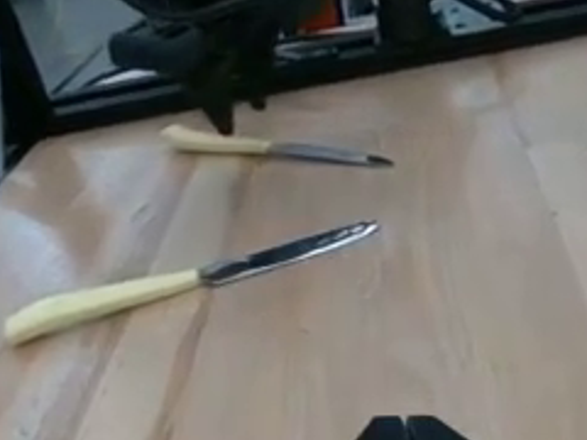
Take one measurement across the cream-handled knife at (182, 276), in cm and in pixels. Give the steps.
Actual size ≈ 21.4 cm
Endpoints: (5, 328), (369, 223)
Size in the image = √((369 − 5)² + (328 − 223)²) = 379 px
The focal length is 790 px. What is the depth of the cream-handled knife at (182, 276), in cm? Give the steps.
Depth = focal length × actual size ÷ size in the image = 790 × 21.4 ÷ 379 = 44.6 cm
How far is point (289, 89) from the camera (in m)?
0.708
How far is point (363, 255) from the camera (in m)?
0.440
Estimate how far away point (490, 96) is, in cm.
59.8
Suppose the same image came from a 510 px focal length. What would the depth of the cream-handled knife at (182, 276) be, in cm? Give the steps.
Depth = focal length × actual size ÷ size in the image = 510 × 21.4 ÷ 379 = 28.8 cm
